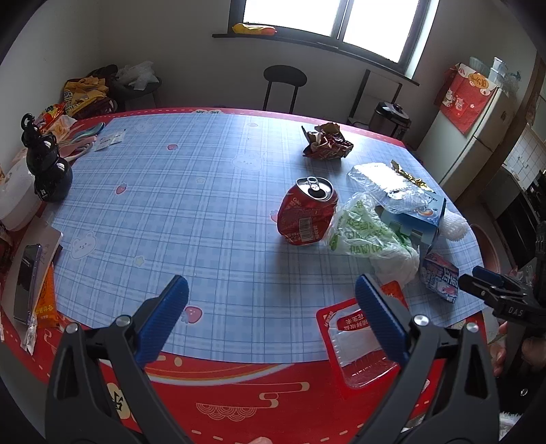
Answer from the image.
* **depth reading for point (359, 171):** 42cm
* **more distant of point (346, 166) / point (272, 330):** Point (346, 166)
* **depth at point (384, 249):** 26cm
